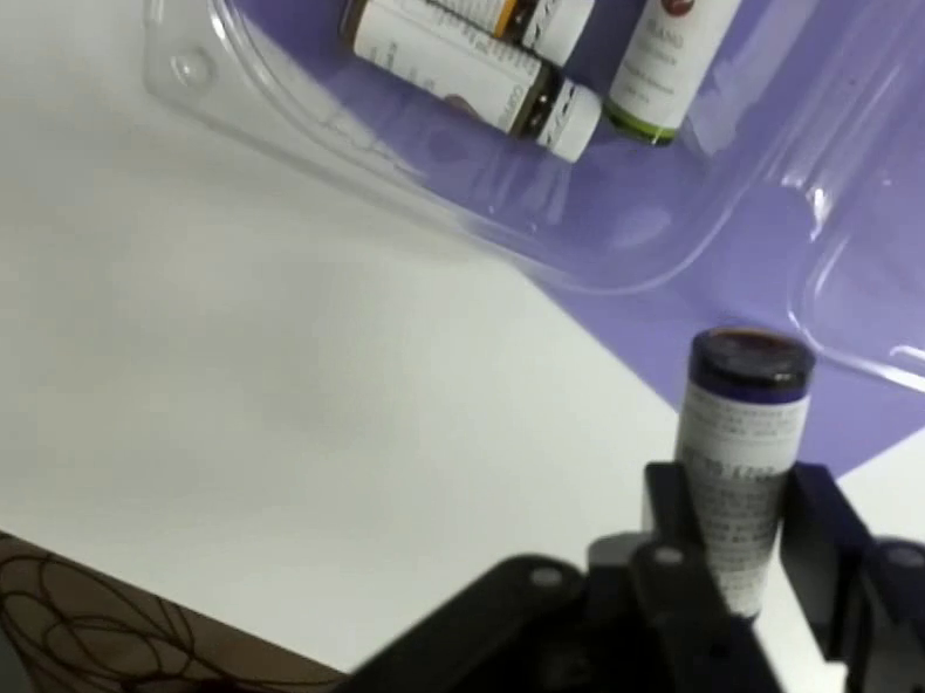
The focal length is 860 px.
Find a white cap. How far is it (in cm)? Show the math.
Position in the image: (567, 130)
Endpoints: (556, 154), (587, 89)
Apparent size = √((587 - 556)² + (154 - 89)²) = 72 px
Physical size ≈ 2.2 cm
Distance from the camera = focal length · physical size / apparent size = 860 · 2.2 / 72 = 26.3 cm
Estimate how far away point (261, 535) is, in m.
0.408
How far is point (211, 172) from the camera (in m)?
0.297
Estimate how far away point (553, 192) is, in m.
0.288
